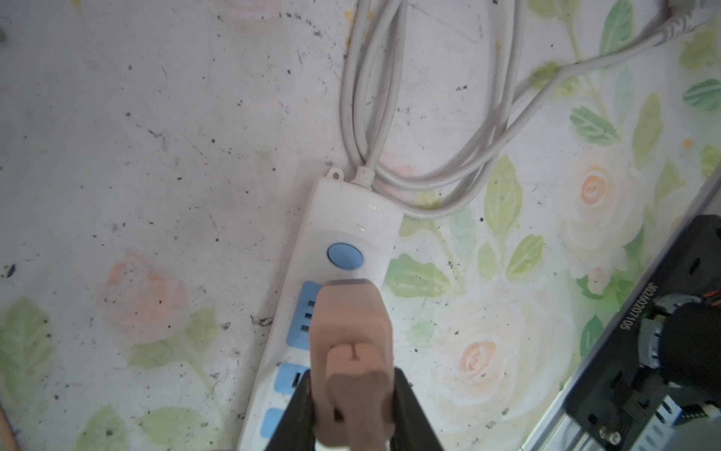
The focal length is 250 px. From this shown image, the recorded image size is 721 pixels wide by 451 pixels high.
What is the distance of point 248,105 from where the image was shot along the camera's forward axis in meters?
0.147

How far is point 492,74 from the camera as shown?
0.173 m

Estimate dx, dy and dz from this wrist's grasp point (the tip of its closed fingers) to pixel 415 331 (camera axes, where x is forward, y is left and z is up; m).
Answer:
(0.082, -0.044, -0.010)

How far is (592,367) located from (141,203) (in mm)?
342

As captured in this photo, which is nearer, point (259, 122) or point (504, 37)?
point (259, 122)

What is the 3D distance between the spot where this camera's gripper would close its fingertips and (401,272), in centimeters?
8.9

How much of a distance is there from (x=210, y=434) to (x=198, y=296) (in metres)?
0.082

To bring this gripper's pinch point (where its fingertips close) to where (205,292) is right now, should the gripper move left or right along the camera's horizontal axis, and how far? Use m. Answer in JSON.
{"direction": "left", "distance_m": 0.087}

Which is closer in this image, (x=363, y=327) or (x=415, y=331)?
(x=363, y=327)

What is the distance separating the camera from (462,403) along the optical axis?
0.616 feet

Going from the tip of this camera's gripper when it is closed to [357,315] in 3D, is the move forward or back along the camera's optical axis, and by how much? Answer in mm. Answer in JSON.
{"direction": "back", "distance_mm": 17}

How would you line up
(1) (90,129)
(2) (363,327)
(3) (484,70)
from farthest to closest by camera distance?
(3) (484,70)
(1) (90,129)
(2) (363,327)

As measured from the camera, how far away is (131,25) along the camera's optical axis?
13.5 centimetres

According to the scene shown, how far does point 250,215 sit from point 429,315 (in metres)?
0.135

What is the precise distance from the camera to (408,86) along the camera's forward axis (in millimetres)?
163

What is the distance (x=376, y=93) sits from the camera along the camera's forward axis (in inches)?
6.29

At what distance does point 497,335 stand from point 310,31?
0.230 metres

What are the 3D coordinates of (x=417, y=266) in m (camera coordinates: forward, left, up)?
(0.173, -0.044, -0.018)

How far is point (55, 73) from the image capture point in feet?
0.428

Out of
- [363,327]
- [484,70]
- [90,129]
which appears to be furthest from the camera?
[484,70]

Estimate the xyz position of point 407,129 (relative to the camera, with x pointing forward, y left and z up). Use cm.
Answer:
(16.5, -3.5, 6.7)

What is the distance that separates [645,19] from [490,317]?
24.1 centimetres

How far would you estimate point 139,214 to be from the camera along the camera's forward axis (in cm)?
14.2

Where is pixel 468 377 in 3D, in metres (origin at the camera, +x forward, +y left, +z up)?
(0.187, -0.085, -0.096)

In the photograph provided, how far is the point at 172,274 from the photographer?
14.7 centimetres

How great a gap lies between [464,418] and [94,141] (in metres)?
0.288

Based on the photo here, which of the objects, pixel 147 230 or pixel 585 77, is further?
pixel 585 77
